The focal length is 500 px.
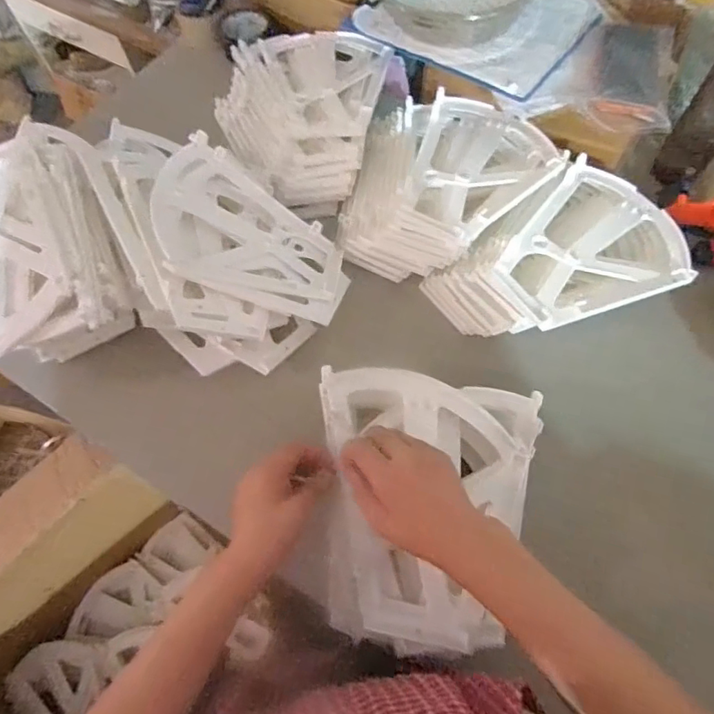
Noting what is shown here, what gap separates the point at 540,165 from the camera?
2.206 feet

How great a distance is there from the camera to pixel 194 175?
0.635 metres

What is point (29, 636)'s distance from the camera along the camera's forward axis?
111.6 centimetres

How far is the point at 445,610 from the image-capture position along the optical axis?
1.467 feet

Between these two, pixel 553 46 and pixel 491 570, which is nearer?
pixel 491 570

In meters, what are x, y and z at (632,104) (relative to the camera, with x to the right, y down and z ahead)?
(0.328, -0.300, 0.597)

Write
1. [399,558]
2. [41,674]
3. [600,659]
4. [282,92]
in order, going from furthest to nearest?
[41,674] → [282,92] → [399,558] → [600,659]

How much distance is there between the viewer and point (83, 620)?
1.180 metres

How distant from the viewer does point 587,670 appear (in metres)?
0.365

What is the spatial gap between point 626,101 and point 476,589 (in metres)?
0.576

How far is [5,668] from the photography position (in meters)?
1.088

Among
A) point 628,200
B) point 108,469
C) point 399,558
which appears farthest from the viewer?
point 108,469

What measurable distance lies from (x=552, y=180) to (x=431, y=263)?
0.651 ft

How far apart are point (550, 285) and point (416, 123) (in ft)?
1.088

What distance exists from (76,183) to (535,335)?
601mm

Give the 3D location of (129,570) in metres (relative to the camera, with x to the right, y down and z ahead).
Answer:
(-0.556, 0.523, 1.227)

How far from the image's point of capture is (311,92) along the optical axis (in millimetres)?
743

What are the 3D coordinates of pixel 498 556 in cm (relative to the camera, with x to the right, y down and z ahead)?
(11.2, 15.8, 39.7)

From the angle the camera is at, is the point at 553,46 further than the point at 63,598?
No

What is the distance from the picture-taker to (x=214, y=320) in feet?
1.873

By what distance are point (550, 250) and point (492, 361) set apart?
16.8 cm

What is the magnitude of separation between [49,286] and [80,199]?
0.383 ft

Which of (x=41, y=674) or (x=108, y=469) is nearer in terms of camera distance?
(x=108, y=469)
